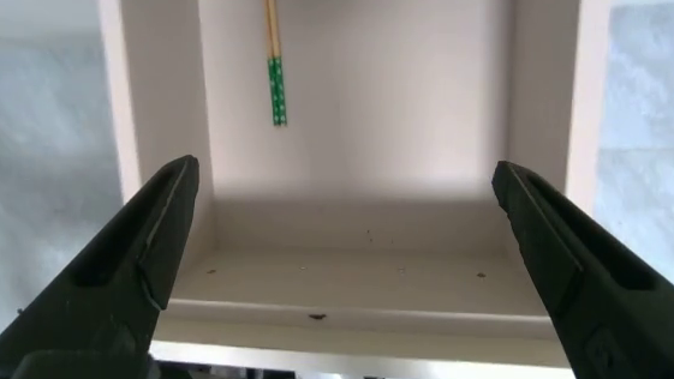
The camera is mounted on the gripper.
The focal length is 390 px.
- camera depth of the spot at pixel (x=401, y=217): 0.429 m
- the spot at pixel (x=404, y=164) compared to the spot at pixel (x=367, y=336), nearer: the spot at pixel (x=367, y=336)
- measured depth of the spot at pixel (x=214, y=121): 0.433 m
